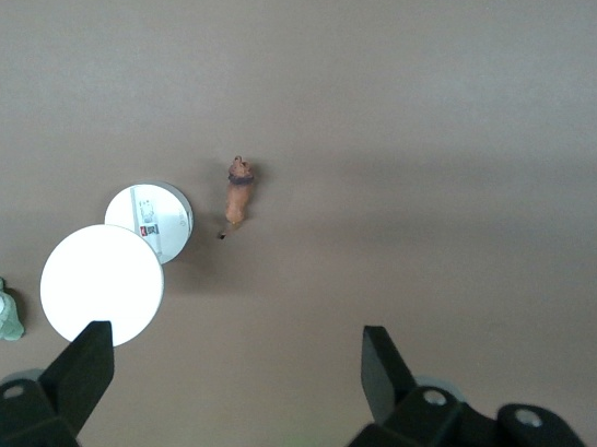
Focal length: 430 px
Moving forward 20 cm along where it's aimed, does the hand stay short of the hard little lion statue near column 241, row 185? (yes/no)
yes
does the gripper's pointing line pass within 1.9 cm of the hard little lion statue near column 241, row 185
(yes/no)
no
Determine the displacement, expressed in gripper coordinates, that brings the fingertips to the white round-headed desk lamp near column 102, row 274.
left by 14.7 cm, then down by 4.2 cm, then forward by 24.1 cm
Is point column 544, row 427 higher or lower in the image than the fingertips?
lower
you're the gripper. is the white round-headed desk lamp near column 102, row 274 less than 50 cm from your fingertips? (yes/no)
yes
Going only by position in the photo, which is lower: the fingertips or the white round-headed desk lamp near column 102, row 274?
the fingertips
